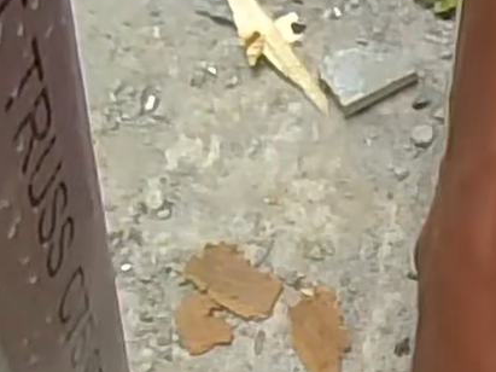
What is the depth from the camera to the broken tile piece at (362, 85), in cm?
46.7
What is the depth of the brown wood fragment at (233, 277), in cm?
44.7
